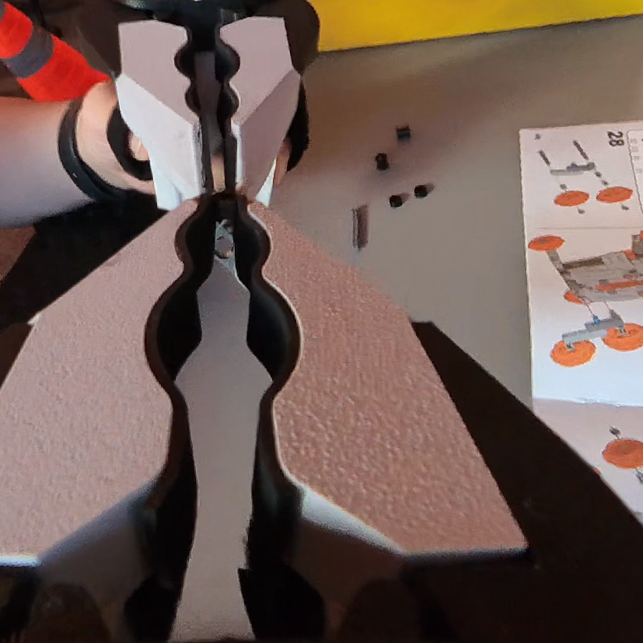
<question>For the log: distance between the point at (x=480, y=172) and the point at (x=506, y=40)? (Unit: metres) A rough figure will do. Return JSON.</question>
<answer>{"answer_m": 0.14}</answer>
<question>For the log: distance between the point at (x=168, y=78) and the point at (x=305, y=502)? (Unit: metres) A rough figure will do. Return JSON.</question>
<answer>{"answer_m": 0.16}</answer>
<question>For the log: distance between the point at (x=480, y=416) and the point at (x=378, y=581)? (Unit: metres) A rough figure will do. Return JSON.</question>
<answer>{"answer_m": 0.03}</answer>
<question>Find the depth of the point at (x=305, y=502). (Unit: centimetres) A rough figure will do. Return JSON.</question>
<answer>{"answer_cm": 7}</answer>
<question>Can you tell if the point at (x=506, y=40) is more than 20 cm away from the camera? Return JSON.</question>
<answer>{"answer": true}</answer>
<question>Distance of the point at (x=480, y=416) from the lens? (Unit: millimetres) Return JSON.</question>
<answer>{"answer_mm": 85}</answer>
